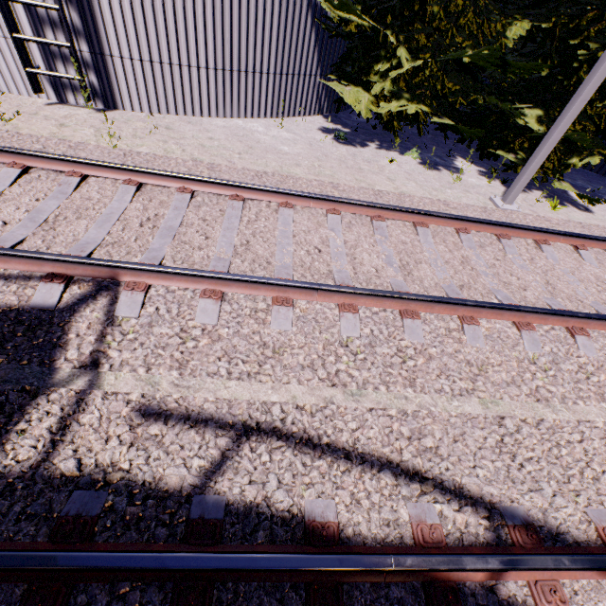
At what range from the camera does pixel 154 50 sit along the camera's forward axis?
623 cm

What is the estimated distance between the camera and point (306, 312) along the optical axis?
11.3ft

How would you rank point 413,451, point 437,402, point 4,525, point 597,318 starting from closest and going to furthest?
point 4,525 < point 413,451 < point 437,402 < point 597,318

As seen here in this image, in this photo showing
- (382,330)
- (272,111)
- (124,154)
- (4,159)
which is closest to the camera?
(382,330)

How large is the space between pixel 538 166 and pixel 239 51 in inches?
268

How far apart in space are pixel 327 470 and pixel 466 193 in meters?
6.87

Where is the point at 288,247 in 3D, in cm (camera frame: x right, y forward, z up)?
(-20, 421, 77)

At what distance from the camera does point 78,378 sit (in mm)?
2691

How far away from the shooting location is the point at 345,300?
3.56 meters

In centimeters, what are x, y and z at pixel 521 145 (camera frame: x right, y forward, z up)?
(571, 793, 413)

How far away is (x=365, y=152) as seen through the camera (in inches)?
298

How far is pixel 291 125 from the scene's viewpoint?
26.3ft

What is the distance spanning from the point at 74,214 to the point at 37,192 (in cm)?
75

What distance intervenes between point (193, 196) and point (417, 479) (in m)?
4.62

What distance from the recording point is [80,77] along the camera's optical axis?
597cm

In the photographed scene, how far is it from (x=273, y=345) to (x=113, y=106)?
23.6 ft

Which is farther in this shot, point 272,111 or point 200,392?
point 272,111

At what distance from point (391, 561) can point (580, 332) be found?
3820 mm

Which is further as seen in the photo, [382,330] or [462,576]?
[382,330]

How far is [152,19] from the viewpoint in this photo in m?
5.90

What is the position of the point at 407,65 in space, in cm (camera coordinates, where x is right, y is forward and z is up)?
(226, 656, 513)

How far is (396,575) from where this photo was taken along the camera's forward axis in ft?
6.42

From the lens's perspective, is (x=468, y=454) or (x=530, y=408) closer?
(x=468, y=454)
